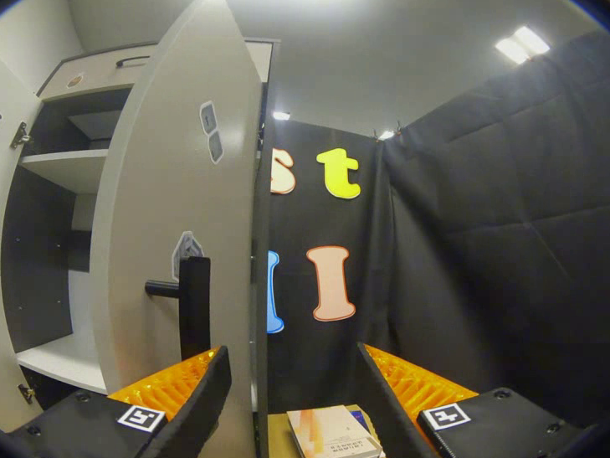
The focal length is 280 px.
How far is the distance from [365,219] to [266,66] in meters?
0.82

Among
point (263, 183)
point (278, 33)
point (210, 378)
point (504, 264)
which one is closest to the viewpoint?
point (210, 378)

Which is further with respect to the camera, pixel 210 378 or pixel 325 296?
pixel 325 296

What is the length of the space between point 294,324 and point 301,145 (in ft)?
2.71

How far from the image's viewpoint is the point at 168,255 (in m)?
0.16

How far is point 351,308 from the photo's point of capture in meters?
0.97

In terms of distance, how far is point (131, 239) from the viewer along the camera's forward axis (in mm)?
121

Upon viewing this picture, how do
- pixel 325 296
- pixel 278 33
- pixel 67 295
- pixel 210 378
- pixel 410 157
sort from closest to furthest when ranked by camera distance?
1. pixel 210 378
2. pixel 67 295
3. pixel 325 296
4. pixel 410 157
5. pixel 278 33

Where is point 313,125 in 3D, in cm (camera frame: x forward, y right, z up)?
(118.6, 4.6, 56.3)

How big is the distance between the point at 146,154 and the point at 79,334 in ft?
2.51

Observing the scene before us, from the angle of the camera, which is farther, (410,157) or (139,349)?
(410,157)

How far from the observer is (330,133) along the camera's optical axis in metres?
1.21

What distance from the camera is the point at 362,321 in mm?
970

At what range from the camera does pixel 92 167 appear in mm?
396

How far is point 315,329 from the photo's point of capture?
89.4 cm

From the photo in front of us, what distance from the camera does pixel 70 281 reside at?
1.691ft

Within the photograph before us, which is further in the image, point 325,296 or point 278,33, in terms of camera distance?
point 278,33

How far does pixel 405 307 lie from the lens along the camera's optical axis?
37.27 inches

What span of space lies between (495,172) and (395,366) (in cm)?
87.4

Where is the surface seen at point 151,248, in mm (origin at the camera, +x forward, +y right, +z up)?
(140, -92, -13)

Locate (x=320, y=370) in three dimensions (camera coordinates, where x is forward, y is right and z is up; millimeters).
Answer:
(865, 64, -597)

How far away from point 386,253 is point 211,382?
1.05 metres

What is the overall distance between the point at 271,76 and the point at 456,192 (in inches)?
30.08
